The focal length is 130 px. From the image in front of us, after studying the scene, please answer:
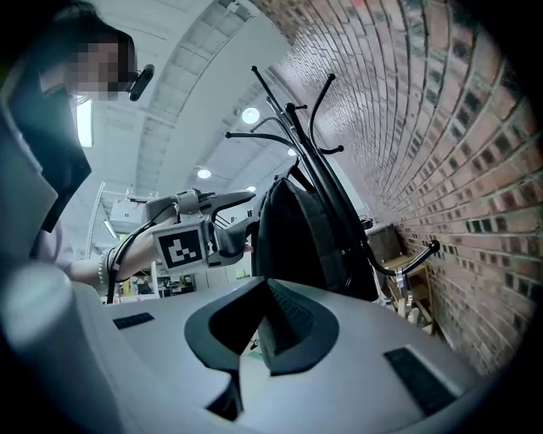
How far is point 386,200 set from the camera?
122.3 cm

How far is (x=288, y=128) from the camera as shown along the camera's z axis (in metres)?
0.31

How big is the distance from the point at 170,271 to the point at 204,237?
0.181ft

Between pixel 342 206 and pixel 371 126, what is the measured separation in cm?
91.1

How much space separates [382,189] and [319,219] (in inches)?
63.43

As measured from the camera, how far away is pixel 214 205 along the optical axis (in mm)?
190

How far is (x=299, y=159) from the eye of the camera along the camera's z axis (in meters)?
0.29

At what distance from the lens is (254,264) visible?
21.2cm

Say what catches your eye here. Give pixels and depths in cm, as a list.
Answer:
- dark bag (297, 225): 22.0 cm

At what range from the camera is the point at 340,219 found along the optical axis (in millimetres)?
213

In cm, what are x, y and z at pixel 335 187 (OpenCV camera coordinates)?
(12.9, -5.4, 22.8)

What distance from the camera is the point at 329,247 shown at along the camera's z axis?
0.672ft

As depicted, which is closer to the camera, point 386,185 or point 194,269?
point 194,269

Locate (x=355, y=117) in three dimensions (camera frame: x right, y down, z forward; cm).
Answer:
(68.4, -77.4, 74.1)

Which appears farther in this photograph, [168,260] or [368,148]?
[368,148]

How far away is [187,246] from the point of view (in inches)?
4.68

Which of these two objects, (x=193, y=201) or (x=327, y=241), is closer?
(x=193, y=201)

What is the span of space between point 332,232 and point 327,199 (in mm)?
64
